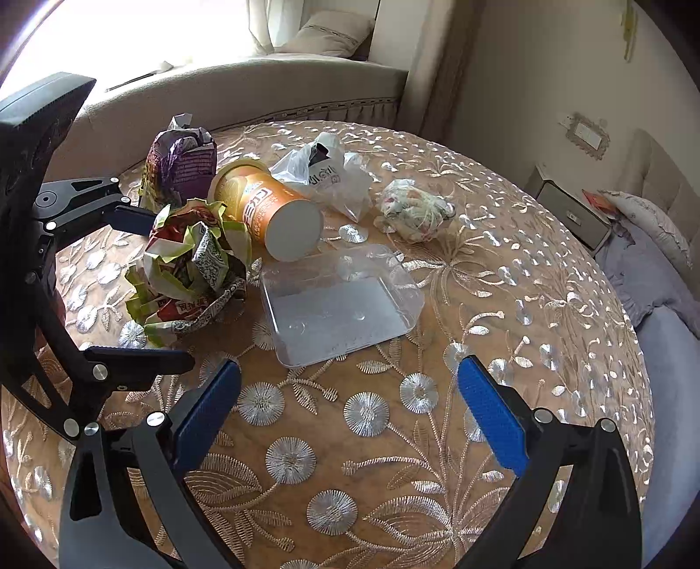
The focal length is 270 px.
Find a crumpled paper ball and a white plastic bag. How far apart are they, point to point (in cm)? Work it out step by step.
Crumpled paper ball: at (416, 210), depth ≈ 20.3 cm
White plastic bag: at (320, 170), depth ≈ 20.3 cm
Gap across the image ≈ 8.3 cm
Depth gap = 20.3 − 20.3 = 0.0 cm
Total distance = √(gap across the image² + depth gap²) = √(8.3² + 0.0²) = 8.3 cm
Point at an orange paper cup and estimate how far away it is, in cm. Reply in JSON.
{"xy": [267, 210], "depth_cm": 13.2}
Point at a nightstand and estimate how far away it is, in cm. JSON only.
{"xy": [569, 214], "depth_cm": 93.2}
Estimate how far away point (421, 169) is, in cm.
33.4
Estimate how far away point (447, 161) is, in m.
0.383
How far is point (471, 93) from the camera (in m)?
1.070
